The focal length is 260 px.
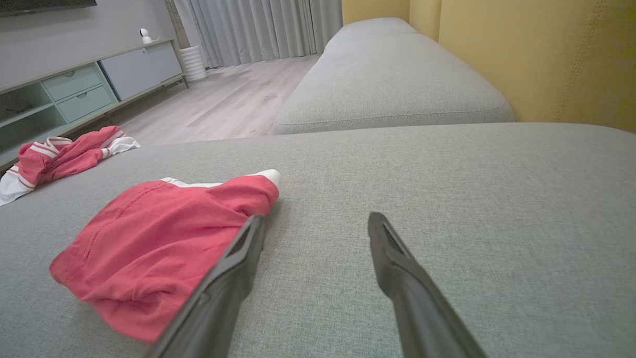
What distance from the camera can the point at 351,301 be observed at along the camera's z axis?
0.18 metres

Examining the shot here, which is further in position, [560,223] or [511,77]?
[511,77]

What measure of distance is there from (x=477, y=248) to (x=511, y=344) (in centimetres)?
7.2

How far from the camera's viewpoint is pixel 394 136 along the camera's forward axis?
1.276ft

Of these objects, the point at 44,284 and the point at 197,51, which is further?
the point at 197,51

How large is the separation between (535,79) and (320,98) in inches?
17.89

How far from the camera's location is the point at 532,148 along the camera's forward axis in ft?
1.03

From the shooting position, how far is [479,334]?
15.0 centimetres

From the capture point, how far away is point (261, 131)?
1527 millimetres

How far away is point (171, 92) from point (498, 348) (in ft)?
11.27

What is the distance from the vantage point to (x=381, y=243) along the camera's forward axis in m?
0.09

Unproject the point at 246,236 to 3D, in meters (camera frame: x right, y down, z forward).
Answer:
(-0.027, 0.022, 0.094)

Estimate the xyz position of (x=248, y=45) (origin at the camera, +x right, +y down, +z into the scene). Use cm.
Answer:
(-95.0, -182.6, 363.4)

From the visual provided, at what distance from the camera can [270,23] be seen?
3445 mm

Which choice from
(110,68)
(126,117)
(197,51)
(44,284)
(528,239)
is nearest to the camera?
(528,239)

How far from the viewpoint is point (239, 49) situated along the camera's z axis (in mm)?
3673

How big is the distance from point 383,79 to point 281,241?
0.59 metres

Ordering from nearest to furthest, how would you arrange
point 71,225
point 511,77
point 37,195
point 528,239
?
point 528,239
point 71,225
point 37,195
point 511,77

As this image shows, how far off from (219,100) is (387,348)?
2426 millimetres

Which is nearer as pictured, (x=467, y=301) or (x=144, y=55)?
(x=467, y=301)

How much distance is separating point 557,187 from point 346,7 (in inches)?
109.57

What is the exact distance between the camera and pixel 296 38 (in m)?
3.49

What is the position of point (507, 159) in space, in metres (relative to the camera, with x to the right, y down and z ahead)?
(0.216, -0.022, 0.294)
